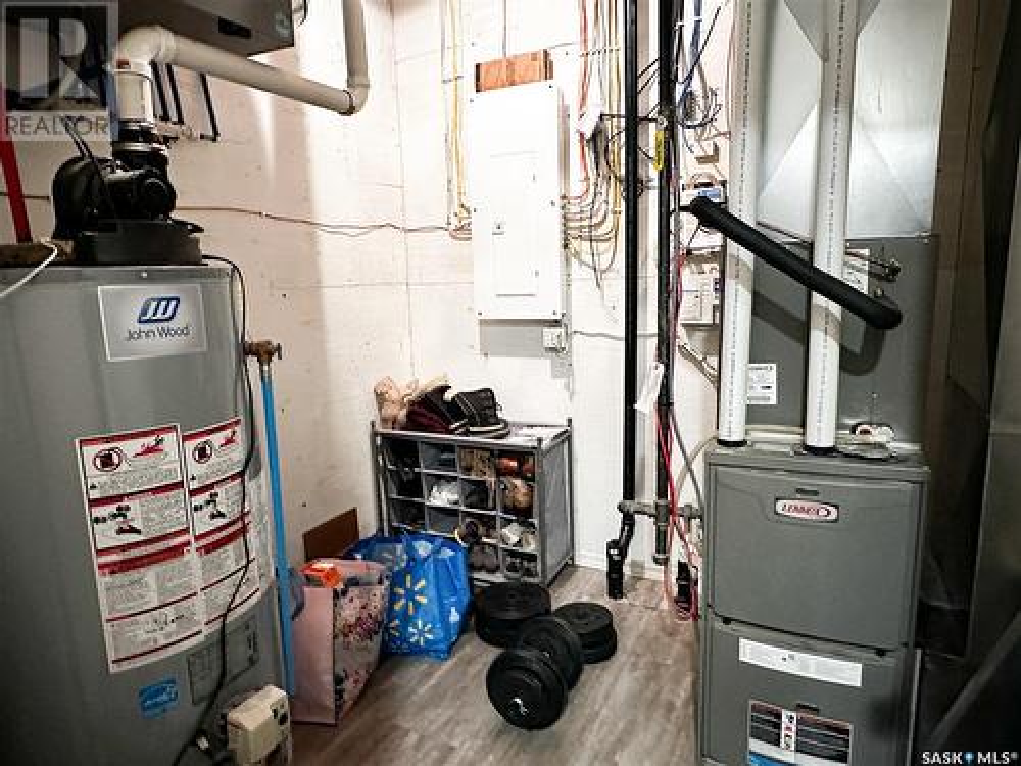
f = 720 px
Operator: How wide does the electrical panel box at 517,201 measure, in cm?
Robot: 29.7 centimetres.
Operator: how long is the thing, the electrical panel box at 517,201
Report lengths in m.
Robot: 0.781 metres.
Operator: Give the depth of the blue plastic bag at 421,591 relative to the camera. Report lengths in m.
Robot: 2.157 metres.
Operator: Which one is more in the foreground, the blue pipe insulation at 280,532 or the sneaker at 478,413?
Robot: The blue pipe insulation.
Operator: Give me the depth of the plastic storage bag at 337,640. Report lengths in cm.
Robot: 191.0 centimetres.
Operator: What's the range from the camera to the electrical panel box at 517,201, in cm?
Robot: 243.9 centimetres.
